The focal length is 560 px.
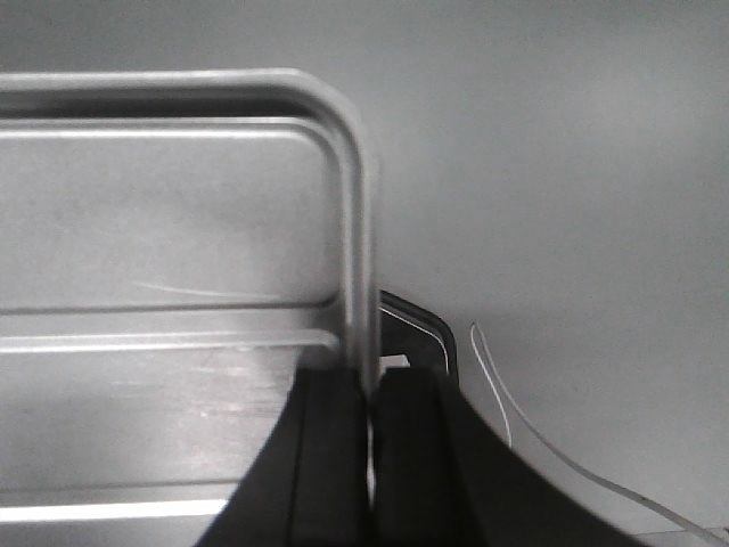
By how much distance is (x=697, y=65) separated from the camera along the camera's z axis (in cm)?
99.4

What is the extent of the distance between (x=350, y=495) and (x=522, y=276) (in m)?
0.955

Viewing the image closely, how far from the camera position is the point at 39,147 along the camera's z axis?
0.119 metres

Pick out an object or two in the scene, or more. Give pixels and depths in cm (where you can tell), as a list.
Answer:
- thin white cable (509, 418)
- tray (171, 217): 12.3 cm

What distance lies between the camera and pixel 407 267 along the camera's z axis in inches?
40.34

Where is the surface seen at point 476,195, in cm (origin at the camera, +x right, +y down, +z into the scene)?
(19.3, -10.2, 96.7)

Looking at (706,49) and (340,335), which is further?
(706,49)

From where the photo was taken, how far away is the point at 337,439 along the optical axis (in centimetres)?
9.0

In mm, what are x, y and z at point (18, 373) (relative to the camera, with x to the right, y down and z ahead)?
(-80, 28, 133)

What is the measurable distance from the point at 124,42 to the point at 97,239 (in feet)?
3.101

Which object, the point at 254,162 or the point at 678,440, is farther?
the point at 678,440

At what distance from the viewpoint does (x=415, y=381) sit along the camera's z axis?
4.10 inches

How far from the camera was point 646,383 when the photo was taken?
3.559 ft

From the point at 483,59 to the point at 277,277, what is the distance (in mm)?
906

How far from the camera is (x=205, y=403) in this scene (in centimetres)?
13.9

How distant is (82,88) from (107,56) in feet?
3.127

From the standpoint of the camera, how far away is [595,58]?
36.60 inches
